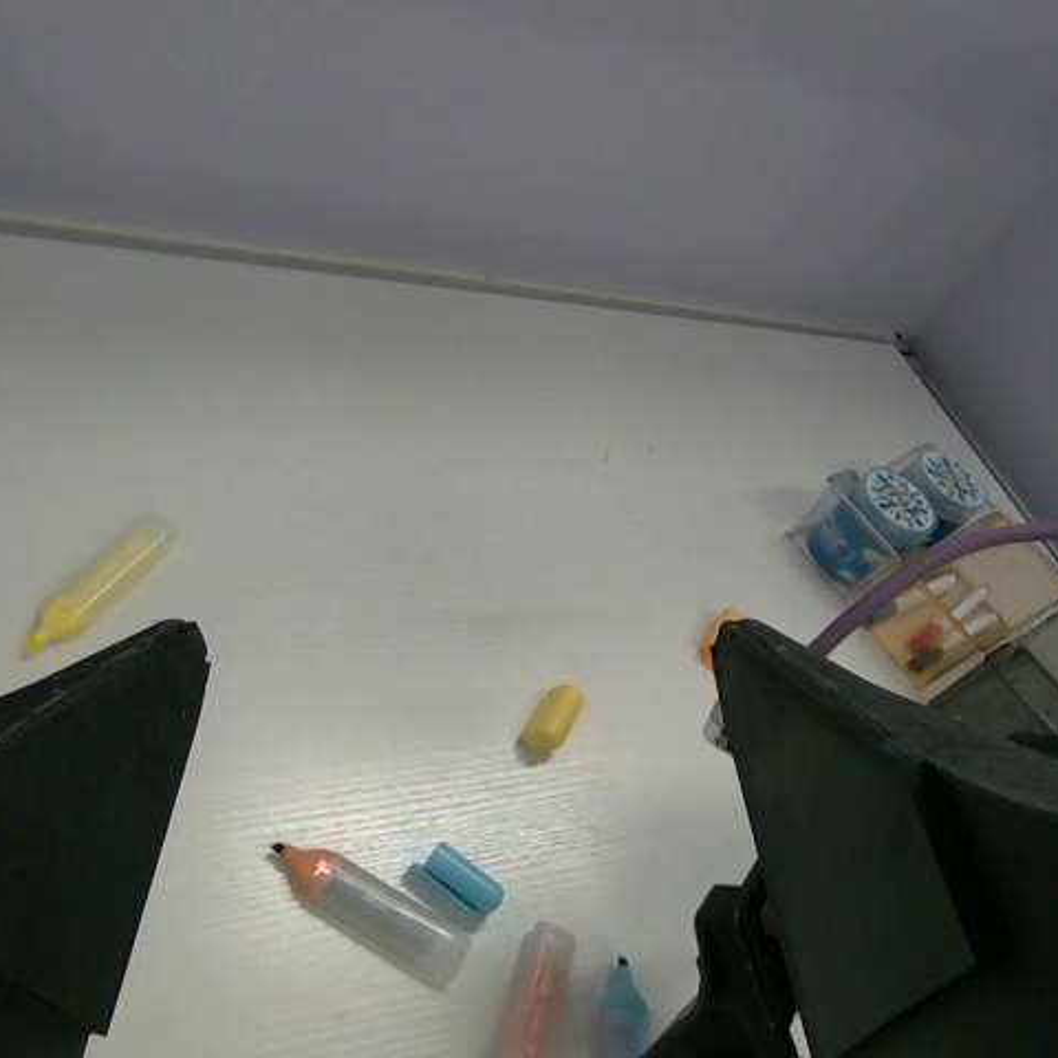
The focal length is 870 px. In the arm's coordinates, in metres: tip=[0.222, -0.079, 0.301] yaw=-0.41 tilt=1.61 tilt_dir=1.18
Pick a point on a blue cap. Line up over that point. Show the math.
Blue cap: pixel (448, 869)
Where the gripper would land: (255, 1018)
Offset right in the image ~ 0.078 m
Offset up in the image ~ 0.067 m
Image right, in the arm's axes = (cos(yaw), sin(yaw)) = (cos(-0.41), sin(-0.41)) = (0.917, -0.399)
Image up, in the arm's axes = (-sin(yaw), cos(yaw)) = (0.399, 0.917)
Move = offset right * image right + offset up * image up = 0.078 * (0.917, -0.399) + 0.067 * (0.399, 0.917) = (0.098, 0.030) m
Target = tip + move = (0.222, -0.079) + (0.098, 0.030) = (0.320, -0.049) m
Distance to move = sqrt(0.098**2 + 0.030**2) = 0.102 m
Lined up to begin with (within 0.02 m)? 0.102 >= 0.02, so no
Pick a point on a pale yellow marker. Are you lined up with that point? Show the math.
Pale yellow marker: pixel (135, 552)
Where the gripper would land: (255, 1018)
Offset right in the image ~ -0.104 m
Offset up in the image ~ 0.216 m
Image right, in the arm's axes = (cos(yaw), sin(yaw)) = (cos(-0.41), sin(-0.41)) = (0.917, -0.399)
Image up, in the arm's axes = (-sin(yaw), cos(yaw)) = (0.399, 0.917)
Move = offset right * image right + offset up * image up = -0.104 * (0.917, -0.399) + 0.216 * (0.399, 0.917) = (-0.009, 0.240) m
Target = tip + move = (0.222, -0.079) + (-0.009, 0.240) = (0.213, 0.161) m
Distance to move = sqrt((-0.009)**2 + 0.240**2) = 0.240 m
Lined up (within 0.02 m)? 0.240 >= 0.02, so no
